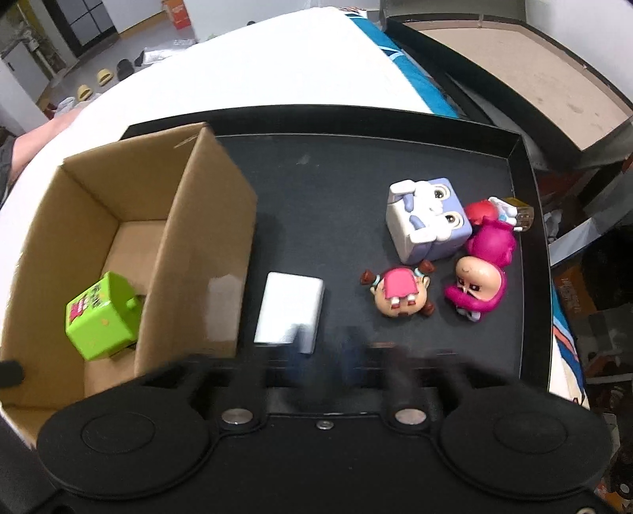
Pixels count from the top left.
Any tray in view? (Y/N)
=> Y
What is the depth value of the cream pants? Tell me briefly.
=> This photo doesn't show any cream pants.
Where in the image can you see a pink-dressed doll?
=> (401, 292)
